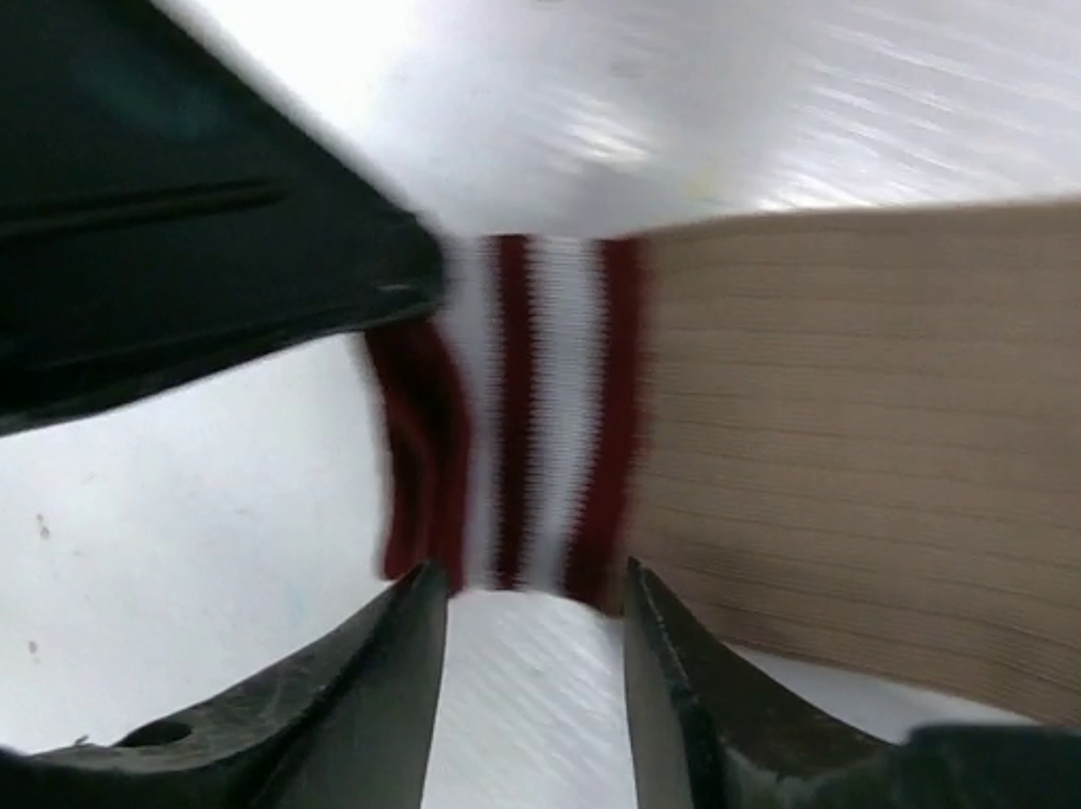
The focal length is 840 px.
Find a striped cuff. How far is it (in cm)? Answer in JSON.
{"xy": [508, 391], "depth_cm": 18.0}
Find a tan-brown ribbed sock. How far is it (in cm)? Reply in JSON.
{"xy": [933, 461], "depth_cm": 14.0}
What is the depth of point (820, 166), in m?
0.149
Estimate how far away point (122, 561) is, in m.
0.250
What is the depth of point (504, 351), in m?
0.180
